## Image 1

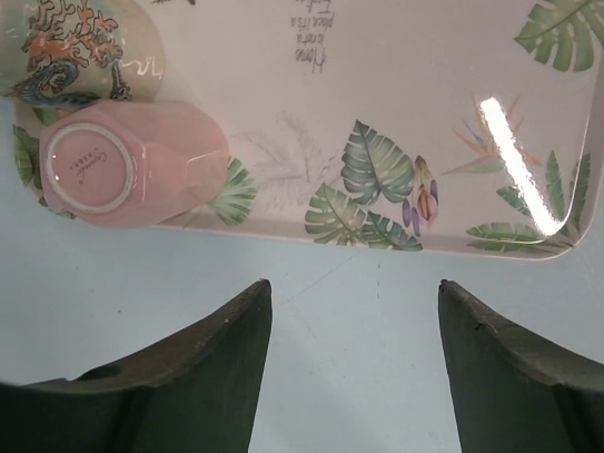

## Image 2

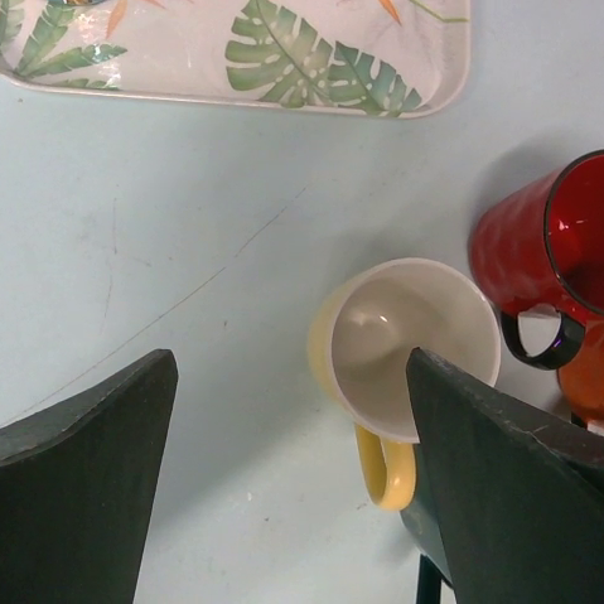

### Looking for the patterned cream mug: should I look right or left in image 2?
Right

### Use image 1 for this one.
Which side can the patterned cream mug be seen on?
Left

